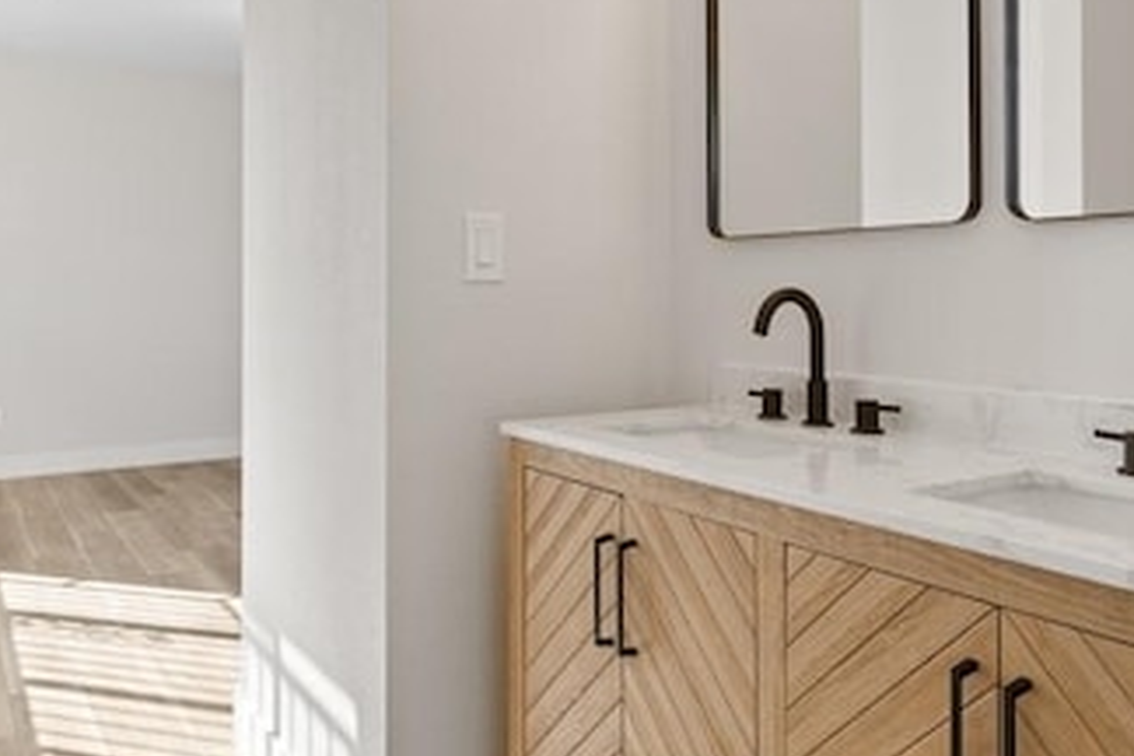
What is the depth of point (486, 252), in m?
1.98
